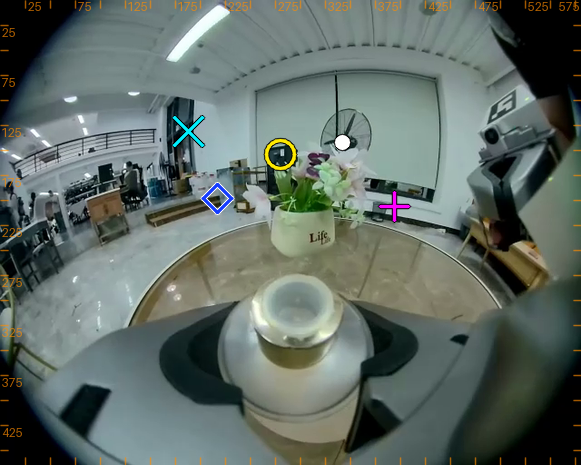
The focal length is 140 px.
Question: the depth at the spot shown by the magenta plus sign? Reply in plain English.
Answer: Approximately 6.3 feet.

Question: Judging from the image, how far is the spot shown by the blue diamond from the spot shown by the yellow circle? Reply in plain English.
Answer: The distance is about 6.4 feet.

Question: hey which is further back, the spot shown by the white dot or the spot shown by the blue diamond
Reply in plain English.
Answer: The spot shown by the blue diamond, it's more distant.

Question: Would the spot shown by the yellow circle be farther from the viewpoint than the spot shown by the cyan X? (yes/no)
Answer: no

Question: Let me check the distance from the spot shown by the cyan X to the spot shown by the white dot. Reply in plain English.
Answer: My estimate is 18.6 feet.

